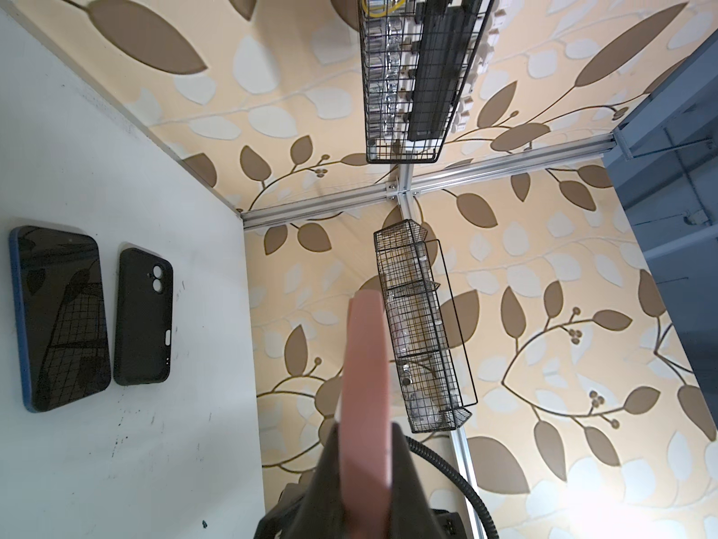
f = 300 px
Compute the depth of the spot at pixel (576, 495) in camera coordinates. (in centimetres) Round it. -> Around 59 cm.
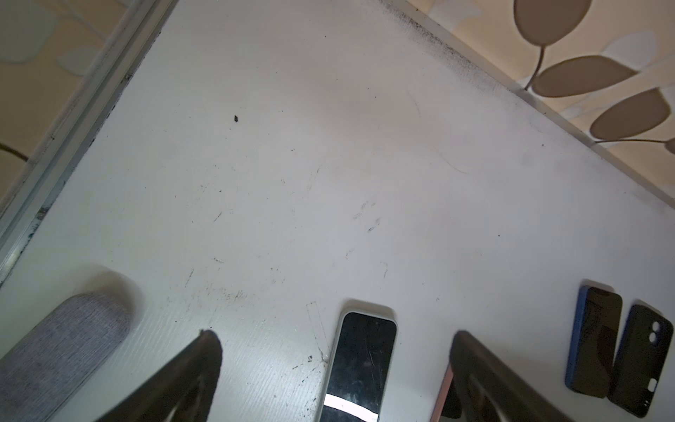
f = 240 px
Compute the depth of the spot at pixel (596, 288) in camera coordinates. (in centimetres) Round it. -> Around 36 cm.
